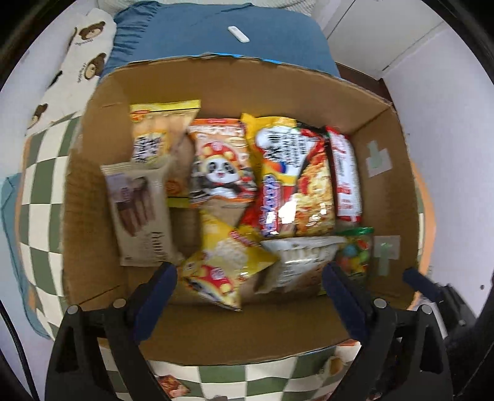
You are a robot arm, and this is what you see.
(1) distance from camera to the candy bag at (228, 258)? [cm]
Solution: 16.0 centimetres
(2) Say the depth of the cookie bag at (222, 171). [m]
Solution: 0.188 metres
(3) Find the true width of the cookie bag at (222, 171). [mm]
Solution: 60 millimetres
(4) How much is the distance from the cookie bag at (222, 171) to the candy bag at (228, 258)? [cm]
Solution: 8.5 centimetres
